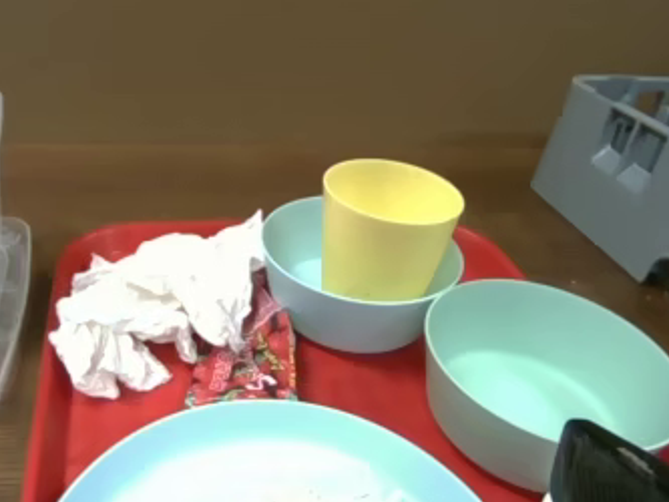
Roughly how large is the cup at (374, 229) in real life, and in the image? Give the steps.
Physical size ≈ 6.7 cm
Edges: (325, 228), (453, 231)
Size in the image = √((453 - 325)² + (231 - 228)²) = 128 px
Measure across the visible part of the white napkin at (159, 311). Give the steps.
Physical size ≈ 11.1 cm
Edges: (51, 343), (250, 286)
Size in the image = √((250 - 51)² + (343 - 286)²) = 207 px
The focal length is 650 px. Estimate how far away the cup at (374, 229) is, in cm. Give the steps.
Distance = focal length × physical size / size in the image = 650 × 6.7 / 128 = 34.0 cm
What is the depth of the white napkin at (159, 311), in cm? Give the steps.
Distance = focal length × physical size / size in the image = 650 × 11.1 / 207 = 34.9 cm
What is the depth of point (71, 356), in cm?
32.6
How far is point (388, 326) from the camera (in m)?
0.350
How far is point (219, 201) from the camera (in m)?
0.527
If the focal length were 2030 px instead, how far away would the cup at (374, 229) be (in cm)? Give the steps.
Distance = focal length × physical size / size in the image = 2030 × 6.7 / 128 = 106.3 cm
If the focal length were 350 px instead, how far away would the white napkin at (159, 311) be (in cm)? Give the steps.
Distance = focal length × physical size / size in the image = 350 × 11.1 / 207 = 18.8 cm
